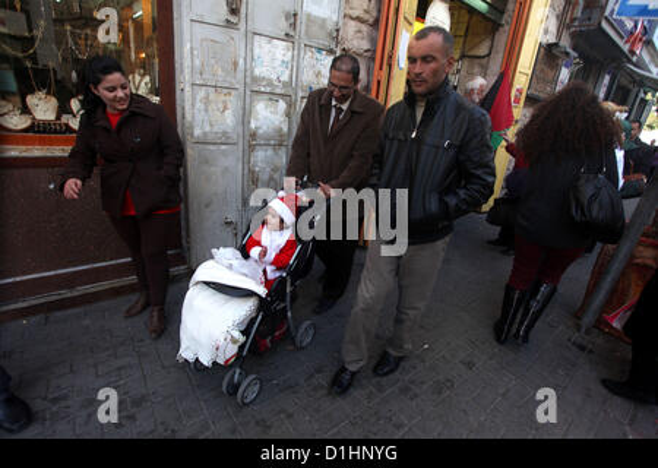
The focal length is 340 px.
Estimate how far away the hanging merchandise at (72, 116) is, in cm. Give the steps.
Edge pixels: (80, 96), (69, 128)
Real span ≈ 28.4 cm
Span in the image = √((80 - 69)² + (128 - 96)²) = 34 px
Depth = focal length · real span / span in the image = 340 · 28.4 / 34 = 284.0 cm
